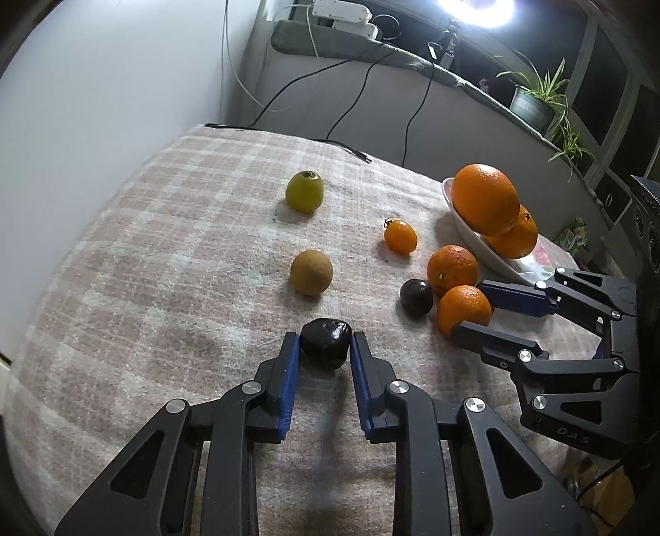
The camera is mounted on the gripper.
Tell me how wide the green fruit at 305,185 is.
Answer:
About 1.2 in
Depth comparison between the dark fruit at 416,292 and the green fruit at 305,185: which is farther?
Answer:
The green fruit
